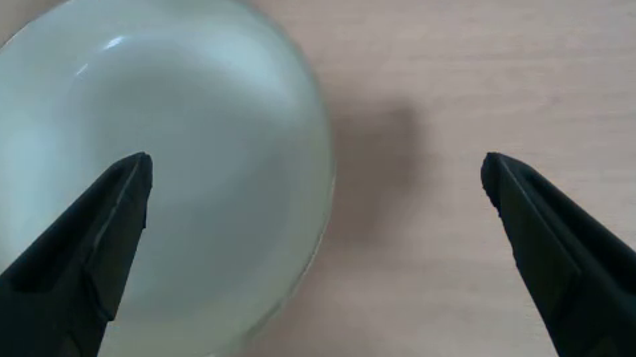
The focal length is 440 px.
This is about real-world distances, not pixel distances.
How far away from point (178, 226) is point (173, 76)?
72 millimetres

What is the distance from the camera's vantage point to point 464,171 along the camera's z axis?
0.601 feet

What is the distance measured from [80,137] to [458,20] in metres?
0.183

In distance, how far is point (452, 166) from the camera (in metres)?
0.184

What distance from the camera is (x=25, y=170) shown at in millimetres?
179

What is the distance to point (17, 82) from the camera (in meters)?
0.181

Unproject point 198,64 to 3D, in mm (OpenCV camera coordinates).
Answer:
(-56, -54, 200)

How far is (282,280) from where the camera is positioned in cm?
17.3

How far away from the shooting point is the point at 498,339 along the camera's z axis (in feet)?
0.543

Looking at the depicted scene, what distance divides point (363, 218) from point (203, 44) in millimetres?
109

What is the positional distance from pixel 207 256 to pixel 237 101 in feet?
0.231

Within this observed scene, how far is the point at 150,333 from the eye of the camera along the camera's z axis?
6.62 inches

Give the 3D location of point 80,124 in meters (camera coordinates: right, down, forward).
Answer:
(-0.111, -0.025, 0.194)

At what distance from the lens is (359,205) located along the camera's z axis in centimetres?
18.1

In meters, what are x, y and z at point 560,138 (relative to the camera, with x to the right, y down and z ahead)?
(0.101, -0.017, 0.186)

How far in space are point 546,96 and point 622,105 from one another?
0.030 metres

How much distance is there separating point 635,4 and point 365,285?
17.6 cm

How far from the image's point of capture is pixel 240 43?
0.629ft
